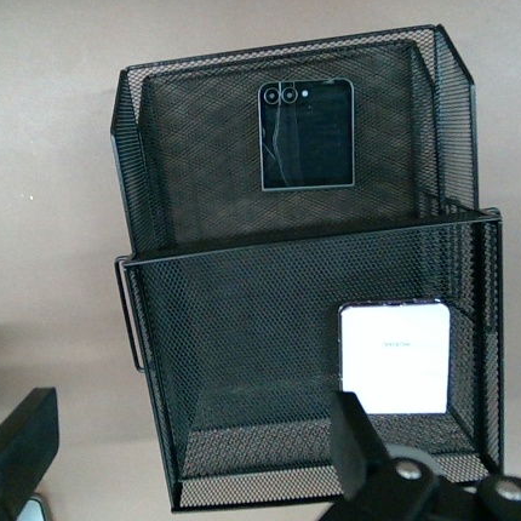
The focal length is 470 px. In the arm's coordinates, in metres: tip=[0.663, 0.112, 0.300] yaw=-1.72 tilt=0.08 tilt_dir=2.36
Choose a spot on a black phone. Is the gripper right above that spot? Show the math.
Black phone: at (305, 115)
Where the gripper would land: (230, 237)
Error right in the image ≈ 0.061 m
Error up in the image ≈ 0.109 m
Image right, in the arm's axes = (cos(yaw), sin(yaw)) = (cos(-1.72), sin(-1.72)) = (-0.149, -0.989)
Image up, in the arm's axes = (-sin(yaw), cos(yaw)) = (0.989, -0.149)
Move = error right × image right + error up × image up = 0.061 × (-0.149, -0.989) + 0.109 × (0.989, -0.149) = (0.099, -0.077) m
Goal = tip + move = (0.663, 0.112) + (0.099, -0.077) = (0.762, 0.035) m
Length of the move = √(0.099² + (-0.077)²) = 0.125 m
Lined up (within 0.02 m)? 0.125 ≥ 0.02, so no
